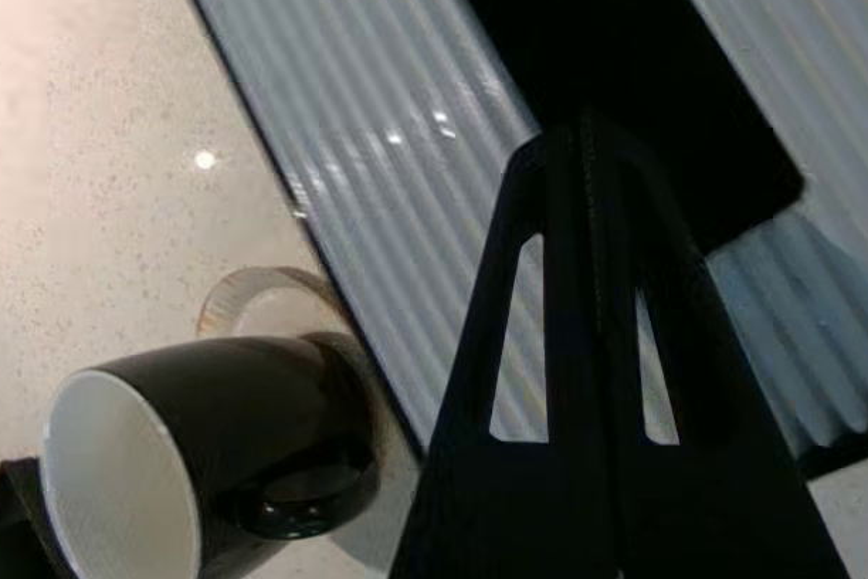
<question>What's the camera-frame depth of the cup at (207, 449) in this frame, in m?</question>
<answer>Approx. 0.296 m</answer>
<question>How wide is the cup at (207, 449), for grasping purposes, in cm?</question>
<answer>Approx. 8.2 cm</answer>
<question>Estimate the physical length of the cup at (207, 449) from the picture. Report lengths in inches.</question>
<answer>Approx. 4.8 in</answer>
